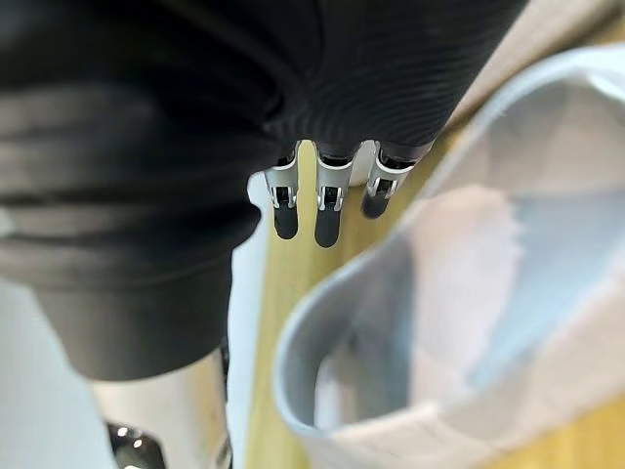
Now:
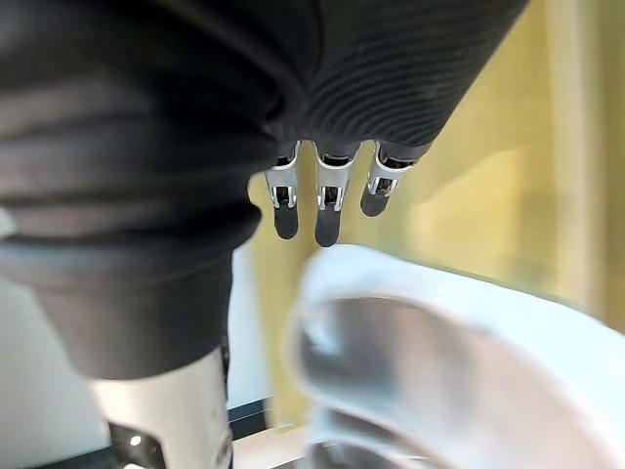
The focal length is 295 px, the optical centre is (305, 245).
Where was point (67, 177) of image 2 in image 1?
on the gripper
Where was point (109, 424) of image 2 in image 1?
on the gripper
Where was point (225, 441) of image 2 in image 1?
on the gripper
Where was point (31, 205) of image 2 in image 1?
on the gripper
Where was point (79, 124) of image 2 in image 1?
on the gripper
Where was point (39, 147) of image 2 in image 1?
on the gripper
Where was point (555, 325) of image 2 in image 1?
out of view
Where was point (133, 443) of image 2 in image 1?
on the gripper
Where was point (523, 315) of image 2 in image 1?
out of view
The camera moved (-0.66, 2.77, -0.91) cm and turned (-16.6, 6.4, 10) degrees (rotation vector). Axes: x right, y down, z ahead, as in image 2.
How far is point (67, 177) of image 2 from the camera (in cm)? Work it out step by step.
Match in image 1: it moves with the camera, so can't triangulate
Depth ≈ 4.0 cm
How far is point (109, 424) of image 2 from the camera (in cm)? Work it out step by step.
Match in image 1: it moves with the camera, so can't triangulate
Depth ≈ 5.1 cm
